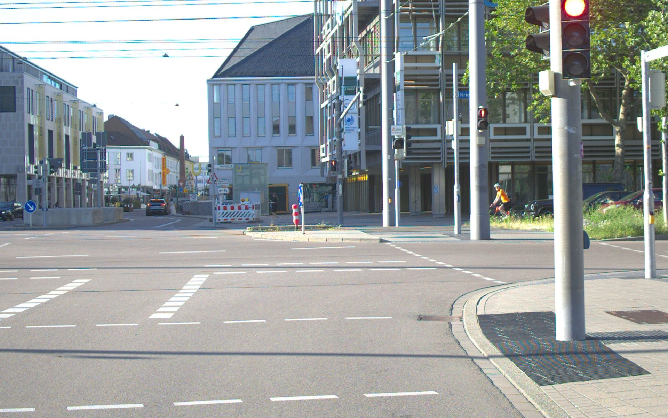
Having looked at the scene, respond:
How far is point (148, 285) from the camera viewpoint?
18.3 metres

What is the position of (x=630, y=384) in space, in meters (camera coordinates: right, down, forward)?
(2.21, 1.32, 8.83)

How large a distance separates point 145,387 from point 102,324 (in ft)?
14.0

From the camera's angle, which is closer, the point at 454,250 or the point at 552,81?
the point at 454,250

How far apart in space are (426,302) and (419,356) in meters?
4.74

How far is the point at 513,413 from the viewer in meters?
8.03

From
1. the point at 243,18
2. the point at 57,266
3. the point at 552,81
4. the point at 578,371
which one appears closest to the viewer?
the point at 578,371

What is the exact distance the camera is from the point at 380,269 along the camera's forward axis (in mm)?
21271

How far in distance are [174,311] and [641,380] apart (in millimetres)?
6834

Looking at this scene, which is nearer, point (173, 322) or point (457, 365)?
point (457, 365)

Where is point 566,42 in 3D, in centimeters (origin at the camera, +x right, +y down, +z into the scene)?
(1150, -788, 5842)

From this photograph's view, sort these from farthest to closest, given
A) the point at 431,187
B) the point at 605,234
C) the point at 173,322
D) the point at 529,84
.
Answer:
the point at 431,187
the point at 529,84
the point at 605,234
the point at 173,322

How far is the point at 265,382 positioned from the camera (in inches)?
367

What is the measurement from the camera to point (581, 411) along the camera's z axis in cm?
800

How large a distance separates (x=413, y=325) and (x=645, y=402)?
4858mm

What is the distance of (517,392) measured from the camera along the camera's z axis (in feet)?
29.2

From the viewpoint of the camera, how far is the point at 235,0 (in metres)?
34.0

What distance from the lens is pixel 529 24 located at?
57015 millimetres

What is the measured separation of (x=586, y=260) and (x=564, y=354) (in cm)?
1319

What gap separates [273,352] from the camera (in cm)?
1090

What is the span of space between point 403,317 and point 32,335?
165 inches

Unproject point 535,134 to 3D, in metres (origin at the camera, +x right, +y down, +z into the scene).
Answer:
(11.32, -3.86, 66.24)

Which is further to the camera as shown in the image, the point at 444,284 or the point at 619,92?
the point at 619,92
